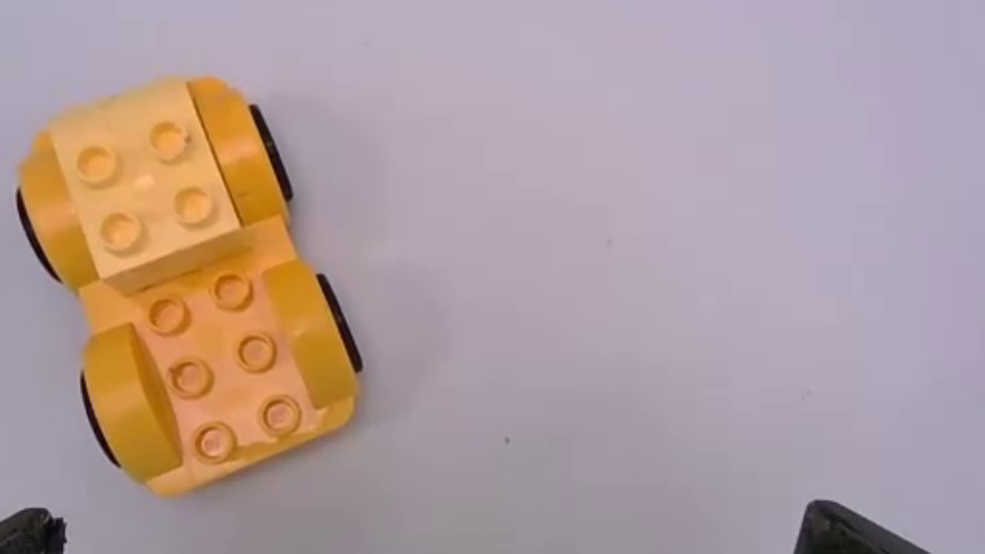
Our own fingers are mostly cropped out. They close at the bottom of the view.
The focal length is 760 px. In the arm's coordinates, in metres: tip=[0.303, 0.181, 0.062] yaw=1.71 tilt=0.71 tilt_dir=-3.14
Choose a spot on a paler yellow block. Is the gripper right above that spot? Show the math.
Paler yellow block: pixel (146, 181)
Going straight down, the gripper lands at: (387, 508)
Offset right in the image ≈ -0.055 m
Offset up in the image ≈ 0.070 m
Image right, in the arm's axes = (cos(yaw), sin(yaw)) = (cos(1.71), sin(1.71)) = (-0.139, 0.990)
Image up, in the arm's axes = (-sin(yaw), cos(yaw)) = (-0.990, -0.139)
Move = offset right * image right + offset up * image up = -0.055 * (-0.139, 0.990) + 0.070 * (-0.990, -0.139) = (-0.062, -0.064) m
New position = tip + move = (0.303, 0.181) + (-0.062, -0.064) = (0.241, 0.117) m
Length of the move = sqrt((-0.062)^2 + (-0.064)^2) = 0.089 m
Lined up (within 0.02 m)? 0.089 >= 0.02, so no
